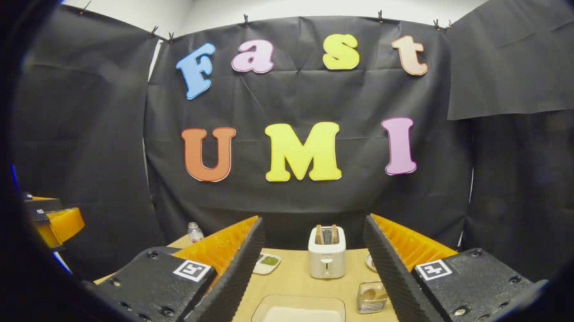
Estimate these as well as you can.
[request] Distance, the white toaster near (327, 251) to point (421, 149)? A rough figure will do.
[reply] 73 cm.
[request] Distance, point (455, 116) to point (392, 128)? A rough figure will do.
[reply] 42 cm.
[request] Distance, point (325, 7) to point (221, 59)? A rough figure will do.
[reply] 91 cm.
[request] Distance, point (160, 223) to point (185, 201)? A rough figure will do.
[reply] 27 cm.
